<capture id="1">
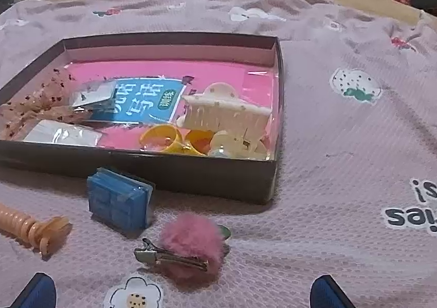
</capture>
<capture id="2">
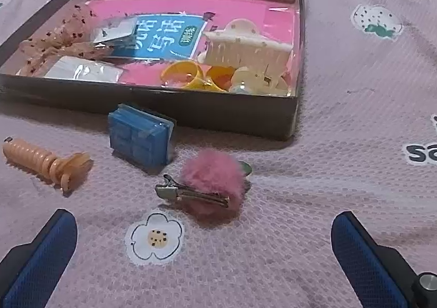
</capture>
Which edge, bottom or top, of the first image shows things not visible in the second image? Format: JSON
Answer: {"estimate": "top"}
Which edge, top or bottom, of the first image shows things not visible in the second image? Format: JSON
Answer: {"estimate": "top"}
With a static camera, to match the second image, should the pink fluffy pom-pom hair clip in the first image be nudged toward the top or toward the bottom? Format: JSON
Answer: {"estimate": "toward the top"}
